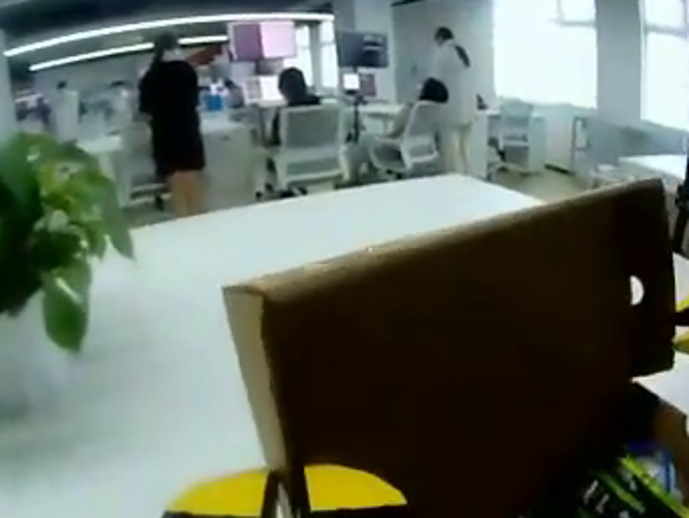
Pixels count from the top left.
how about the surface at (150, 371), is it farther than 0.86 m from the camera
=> No
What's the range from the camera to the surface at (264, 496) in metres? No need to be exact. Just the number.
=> 0.1
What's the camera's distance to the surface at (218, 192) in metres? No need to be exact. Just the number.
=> 2.9
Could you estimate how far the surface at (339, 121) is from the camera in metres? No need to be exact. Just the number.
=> 2.7
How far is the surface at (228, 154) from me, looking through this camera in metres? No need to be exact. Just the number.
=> 2.9
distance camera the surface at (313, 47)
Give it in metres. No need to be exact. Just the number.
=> 5.8
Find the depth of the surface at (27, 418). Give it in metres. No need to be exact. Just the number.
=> 0.3
